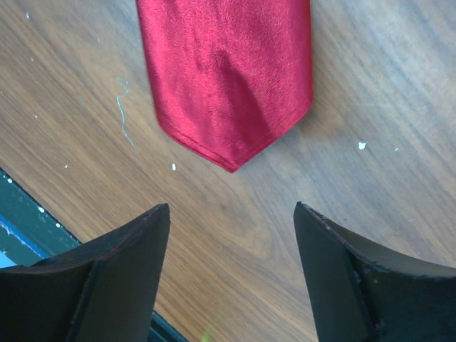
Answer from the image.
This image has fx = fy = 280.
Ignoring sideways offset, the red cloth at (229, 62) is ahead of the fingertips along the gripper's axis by 3in.
